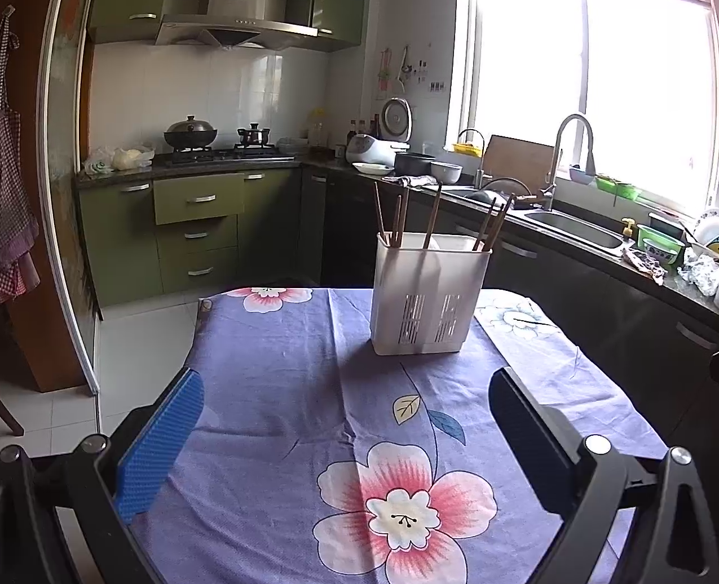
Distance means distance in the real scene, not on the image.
Input: Please compute the straight-line distance between the point at x=170, y=35 and the point at x=209, y=323.
Output: about 6.4 ft
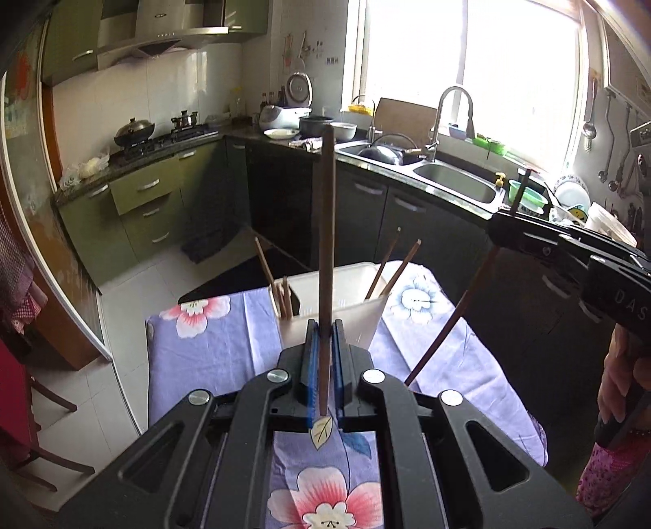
Input: Please compute the straight-line distance between the point at x=155, y=357 and the point at x=219, y=416.
Output: about 1.4 ft
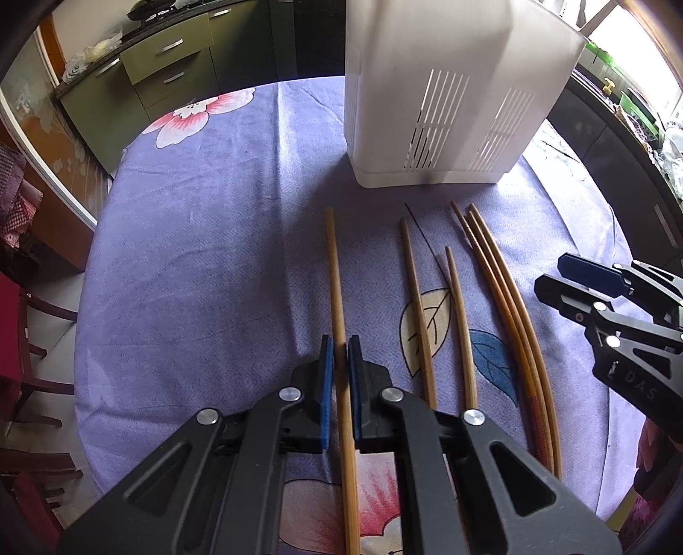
Input: Please compute the straight-line distance between the point at x=452, y=446 and the point at x=375, y=228.
Output: about 0.4 ft
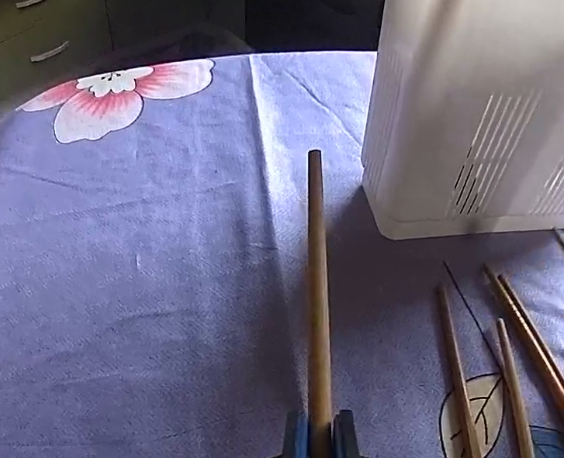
Input: Please compute the straight-line distance between the point at x=247, y=339 and the point at x=36, y=200.
Output: about 0.5 ft
